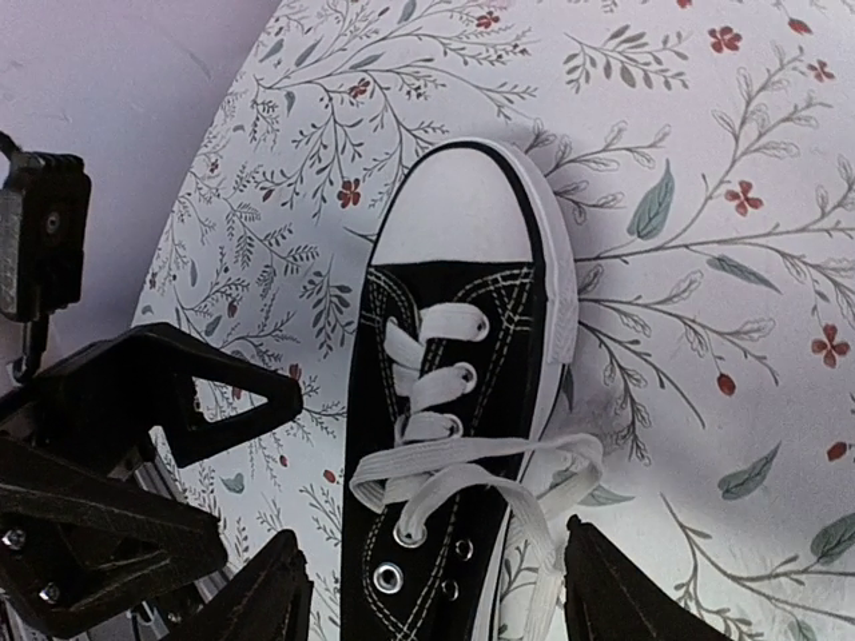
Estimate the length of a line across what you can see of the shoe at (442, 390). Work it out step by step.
Physical size ≈ 7.6 cm
Opposite edges: (350, 388), (557, 394)
Size in pixels = √((557 - 350)² + (394 - 388)²) = 207 px
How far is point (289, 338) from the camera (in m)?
0.250
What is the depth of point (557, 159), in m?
0.182
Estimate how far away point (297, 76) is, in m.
0.303
